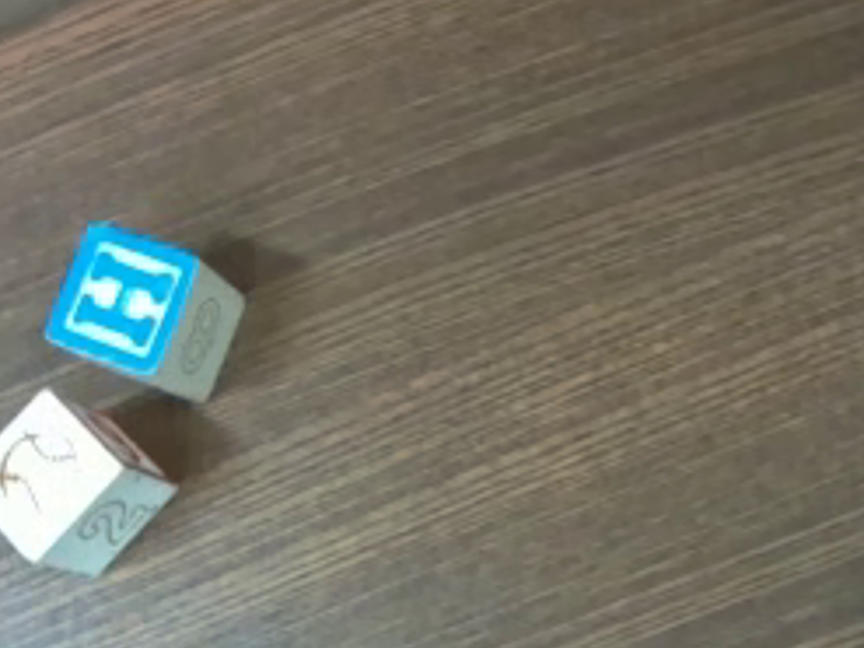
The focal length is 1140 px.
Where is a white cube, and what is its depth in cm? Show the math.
Location: (68, 485)
Endpoints: (6, 432), (124, 542)
Size in pixels = √((124 - 6)² + (542 - 432)²) = 161 px
Physical size ≈ 3.7 cm
Distance from the camera = focal length · physical size / size in pixels = 1140 · 3.7 / 161 = 26.2 cm
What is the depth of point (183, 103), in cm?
30.8
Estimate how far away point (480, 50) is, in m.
0.301
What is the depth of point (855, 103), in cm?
28.9
